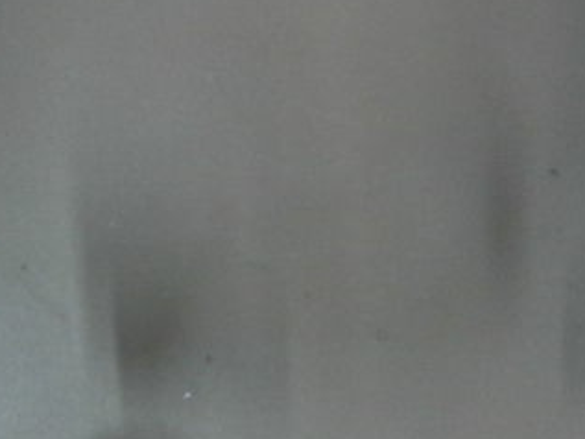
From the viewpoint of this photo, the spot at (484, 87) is 0.174 m away.
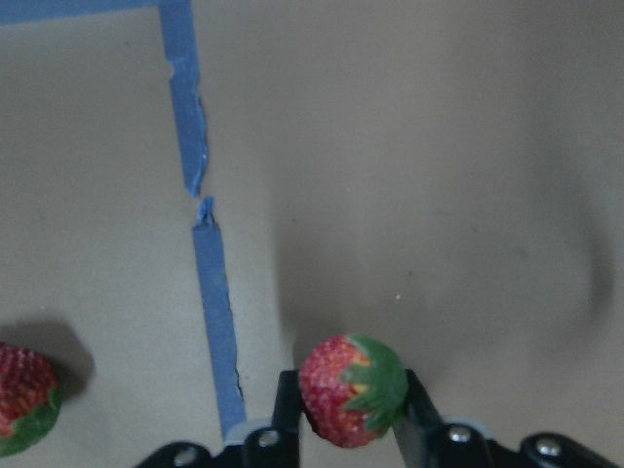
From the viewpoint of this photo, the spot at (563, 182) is 0.141 m away.
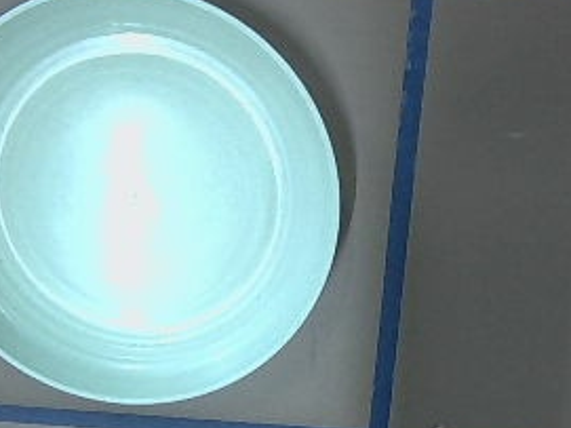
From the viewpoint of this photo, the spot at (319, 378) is 0.502 m away.
